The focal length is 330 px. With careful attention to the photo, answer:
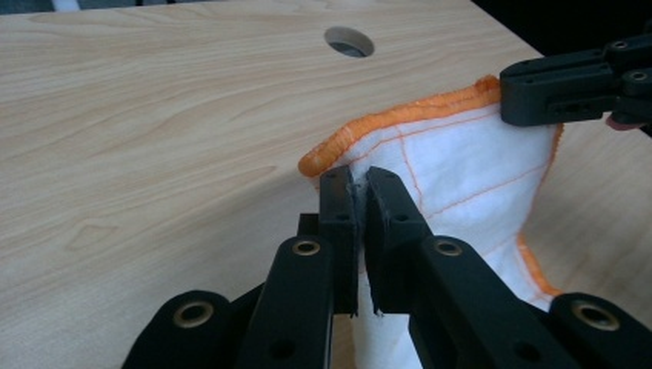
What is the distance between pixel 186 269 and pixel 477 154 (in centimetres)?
14.9

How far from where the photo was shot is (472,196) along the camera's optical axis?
0.16 meters

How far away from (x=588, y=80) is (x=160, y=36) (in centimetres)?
27.4

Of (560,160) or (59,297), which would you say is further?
(560,160)

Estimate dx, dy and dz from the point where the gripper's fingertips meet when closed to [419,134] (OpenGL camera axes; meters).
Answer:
(0.027, 0.028, -0.020)

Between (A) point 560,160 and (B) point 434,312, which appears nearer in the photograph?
(B) point 434,312

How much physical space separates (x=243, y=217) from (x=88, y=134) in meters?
0.10

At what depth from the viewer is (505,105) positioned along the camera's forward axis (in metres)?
0.15

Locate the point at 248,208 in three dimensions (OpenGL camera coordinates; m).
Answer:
(-0.044, -0.013, -0.189)

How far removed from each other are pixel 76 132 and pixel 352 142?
17.4 cm

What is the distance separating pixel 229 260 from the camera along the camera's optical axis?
0.17 metres

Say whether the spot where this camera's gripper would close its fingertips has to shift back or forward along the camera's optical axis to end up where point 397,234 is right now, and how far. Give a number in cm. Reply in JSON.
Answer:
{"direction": "back", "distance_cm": 3.7}

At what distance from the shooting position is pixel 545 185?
264mm

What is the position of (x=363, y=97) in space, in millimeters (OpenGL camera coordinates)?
(31, 71, -273)

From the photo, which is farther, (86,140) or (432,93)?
(432,93)

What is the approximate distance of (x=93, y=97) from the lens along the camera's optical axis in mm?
208

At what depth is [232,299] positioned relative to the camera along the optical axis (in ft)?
0.52

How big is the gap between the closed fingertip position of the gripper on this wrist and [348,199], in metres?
0.03

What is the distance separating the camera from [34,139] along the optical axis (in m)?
0.18

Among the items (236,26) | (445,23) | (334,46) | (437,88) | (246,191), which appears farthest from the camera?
(445,23)

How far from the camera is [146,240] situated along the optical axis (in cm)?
16.5

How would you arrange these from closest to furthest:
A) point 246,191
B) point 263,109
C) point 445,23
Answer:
1. point 246,191
2. point 263,109
3. point 445,23

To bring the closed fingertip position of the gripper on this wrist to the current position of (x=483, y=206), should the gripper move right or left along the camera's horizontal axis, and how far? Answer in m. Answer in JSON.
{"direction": "right", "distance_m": 0.067}

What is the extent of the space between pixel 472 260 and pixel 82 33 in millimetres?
296

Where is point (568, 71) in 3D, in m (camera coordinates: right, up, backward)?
(0.100, 0.047, -0.137)

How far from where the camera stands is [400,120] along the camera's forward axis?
127 millimetres

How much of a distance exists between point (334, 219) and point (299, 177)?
5.32 inches
